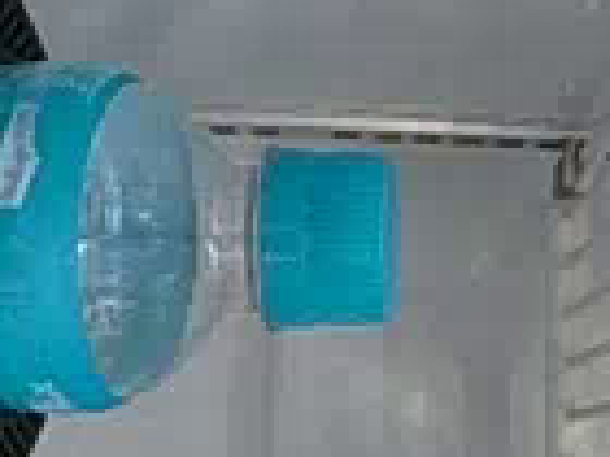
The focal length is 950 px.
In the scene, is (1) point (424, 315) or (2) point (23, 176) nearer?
(2) point (23, 176)

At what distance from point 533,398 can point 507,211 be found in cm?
6.9

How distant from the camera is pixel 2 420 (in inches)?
6.57

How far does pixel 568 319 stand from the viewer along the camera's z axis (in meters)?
0.303

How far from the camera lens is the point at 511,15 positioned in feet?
0.794

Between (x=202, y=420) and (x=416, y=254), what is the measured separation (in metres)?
0.098

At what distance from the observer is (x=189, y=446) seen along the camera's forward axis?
34.0 centimetres

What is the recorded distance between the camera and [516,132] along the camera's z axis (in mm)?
316

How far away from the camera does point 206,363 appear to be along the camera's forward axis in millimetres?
345

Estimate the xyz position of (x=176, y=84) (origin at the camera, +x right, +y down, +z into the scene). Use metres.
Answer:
(-0.040, -0.045, 0.300)

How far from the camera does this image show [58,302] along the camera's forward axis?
0.151 meters

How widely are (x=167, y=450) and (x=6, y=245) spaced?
206 mm

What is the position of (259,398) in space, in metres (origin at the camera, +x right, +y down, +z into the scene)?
(-0.016, 0.061, 0.342)

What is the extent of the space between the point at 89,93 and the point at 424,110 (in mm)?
172

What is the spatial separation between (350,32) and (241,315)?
0.129 m

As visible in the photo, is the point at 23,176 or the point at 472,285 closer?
the point at 23,176

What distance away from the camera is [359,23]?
252mm

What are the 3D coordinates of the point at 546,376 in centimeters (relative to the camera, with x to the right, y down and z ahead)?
(8.1, 5.0, 31.3)

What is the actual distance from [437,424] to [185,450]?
0.091 m

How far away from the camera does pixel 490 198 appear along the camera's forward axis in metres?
0.346
